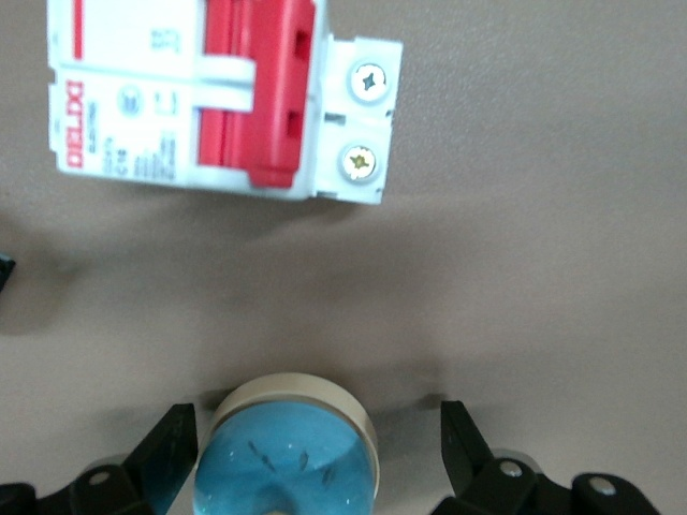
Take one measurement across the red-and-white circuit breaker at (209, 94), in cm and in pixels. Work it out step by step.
Actual span ≈ 6.4 cm
Edges: (48, 86), (395, 105)
Span in pixels = √((395 - 48)² + (105 - 86)²) = 348 px
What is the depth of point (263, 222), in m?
0.14
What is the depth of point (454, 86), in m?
0.13
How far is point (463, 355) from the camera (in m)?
0.15
